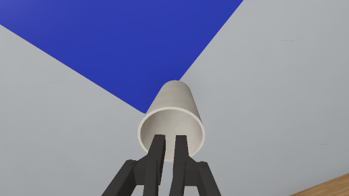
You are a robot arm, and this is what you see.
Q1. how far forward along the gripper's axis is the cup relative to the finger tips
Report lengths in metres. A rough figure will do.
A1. roughly 0.12 metres

